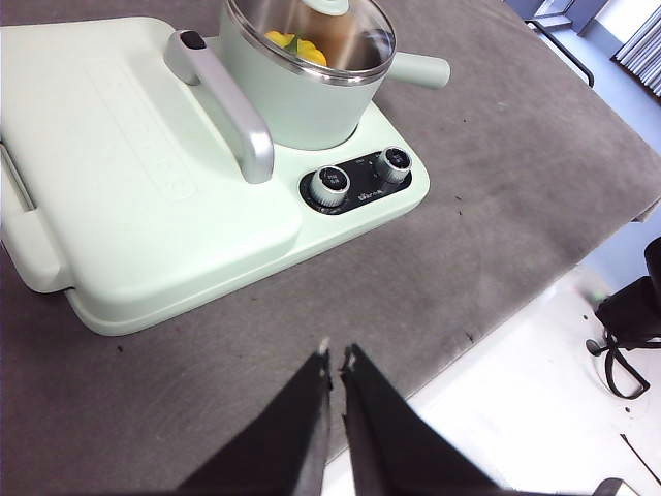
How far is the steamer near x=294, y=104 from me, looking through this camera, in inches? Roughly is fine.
16 in.
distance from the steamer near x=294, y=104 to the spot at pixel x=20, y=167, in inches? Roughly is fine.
8 in.
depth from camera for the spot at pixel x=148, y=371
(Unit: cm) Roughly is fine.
35 cm.
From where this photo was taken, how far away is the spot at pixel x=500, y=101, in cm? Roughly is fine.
74 cm.
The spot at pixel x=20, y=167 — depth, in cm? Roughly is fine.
31 cm.
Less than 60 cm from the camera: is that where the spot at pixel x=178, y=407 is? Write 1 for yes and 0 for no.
1
